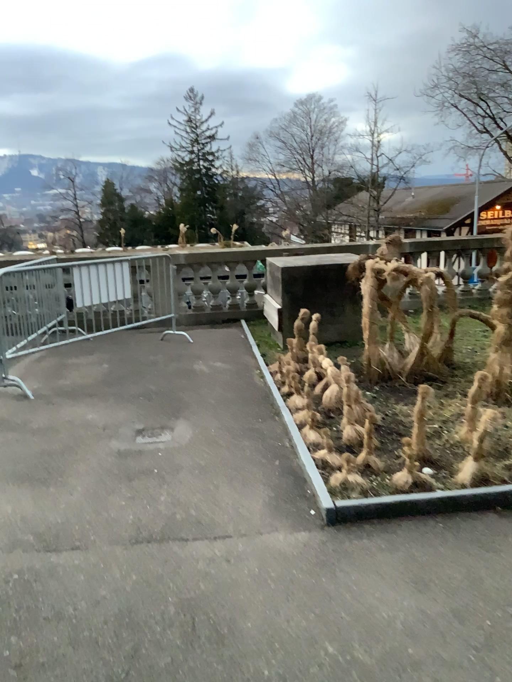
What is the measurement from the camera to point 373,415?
3.91 meters

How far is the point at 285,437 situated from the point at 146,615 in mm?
1913

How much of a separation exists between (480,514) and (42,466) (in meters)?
2.61

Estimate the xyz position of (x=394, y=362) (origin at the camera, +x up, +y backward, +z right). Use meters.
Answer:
(-0.25, -4.84, 1.19)

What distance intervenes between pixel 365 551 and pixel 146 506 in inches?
46.9

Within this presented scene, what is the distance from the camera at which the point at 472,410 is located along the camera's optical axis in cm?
346

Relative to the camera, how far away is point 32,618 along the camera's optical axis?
7.24 feet

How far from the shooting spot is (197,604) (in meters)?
2.26

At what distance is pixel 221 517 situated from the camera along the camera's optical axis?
9.64 feet

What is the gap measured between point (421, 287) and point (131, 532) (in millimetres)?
3063

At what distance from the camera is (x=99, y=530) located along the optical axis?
9.27 feet

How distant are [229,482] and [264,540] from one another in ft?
2.19

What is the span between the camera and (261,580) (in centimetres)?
240

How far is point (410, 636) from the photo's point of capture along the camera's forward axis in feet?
6.74

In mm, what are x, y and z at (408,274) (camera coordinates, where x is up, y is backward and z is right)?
(508, -4875, 1315)

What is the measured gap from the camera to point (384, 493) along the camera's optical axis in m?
2.95

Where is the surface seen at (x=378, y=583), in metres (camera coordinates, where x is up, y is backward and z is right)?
(-1.03, -2.35, 0.51)

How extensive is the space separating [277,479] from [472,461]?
1100mm
